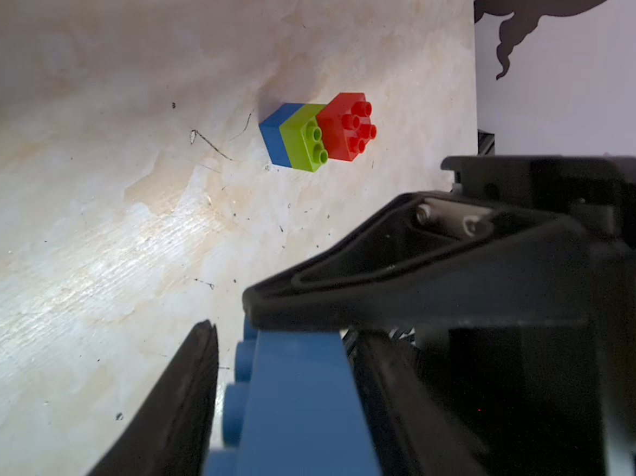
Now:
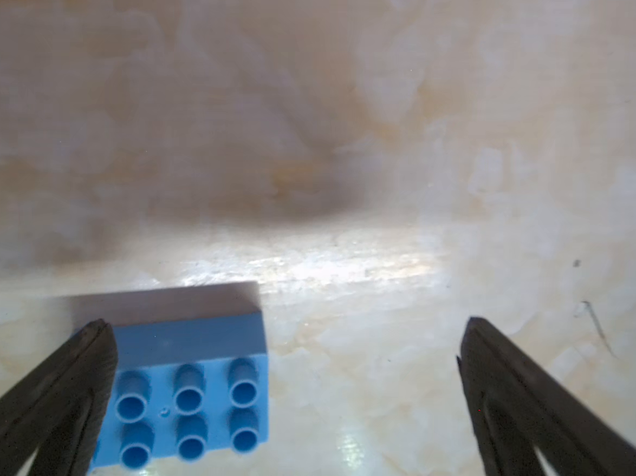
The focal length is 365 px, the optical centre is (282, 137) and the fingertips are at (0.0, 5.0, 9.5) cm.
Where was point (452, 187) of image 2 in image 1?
[30, 74]
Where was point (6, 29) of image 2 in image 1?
out of view
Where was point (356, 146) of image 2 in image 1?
out of view
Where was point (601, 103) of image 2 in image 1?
out of view
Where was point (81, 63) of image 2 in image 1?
out of view
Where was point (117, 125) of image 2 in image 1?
out of view
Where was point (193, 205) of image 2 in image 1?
out of view
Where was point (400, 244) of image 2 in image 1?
[2, 139]
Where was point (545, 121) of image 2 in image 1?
[93, 3]
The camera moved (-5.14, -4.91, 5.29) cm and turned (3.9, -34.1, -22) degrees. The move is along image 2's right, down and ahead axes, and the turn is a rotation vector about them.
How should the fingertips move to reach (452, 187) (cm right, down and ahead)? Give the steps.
Match in image 1: (30, 74)
Lens distortion: small
Corrected for the turn = (30, 74) rotated by (-3.9, 34.1, 22) degrees = (304, 71)
Parallax in x = 304 - 452 = -148 px
Pixels from centre = 304 - 282 = 22 px
Depth = (focal length · move right - pixels from centre · move ahead) / parallax = (365 · (-5.14) - 22 · 5.29) / (-148) = (-1876.1 - 116.38) / (-148) = -1992.48 / (-148) = 13.5 cm
Right of the camera = (x - centre x) · depth / focal length = (452 - 282) · 13.5 / 365 = 6.3 cm
Down from the camera = (y - centre y) · depth / focal length = (187 - 137) · 13.5 / 365 = 1.8 cm
Offset = (right, down, depth) - fingertips = (6.3, 1.8, 13.5) - (0.0, 5.0, 9.5) = (6.3, -3.2, 4.0) cm
Between the fingers? no
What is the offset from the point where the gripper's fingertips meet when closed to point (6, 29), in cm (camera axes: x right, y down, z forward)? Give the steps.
Match in image 1: out of view, so can't triangulate
Estimated depth ≈ 10.2 cm
Right of the camera ≈ -7.7 cm
Down from the camera ≈ -2.8 cm
Offset = (right, down, depth) - fingertips = (-7.7, -2.8, 10.2) - (0.0, 5.0, 9.5) = (-7.7, -7.8, 0.7) cm
Between the fingers? no
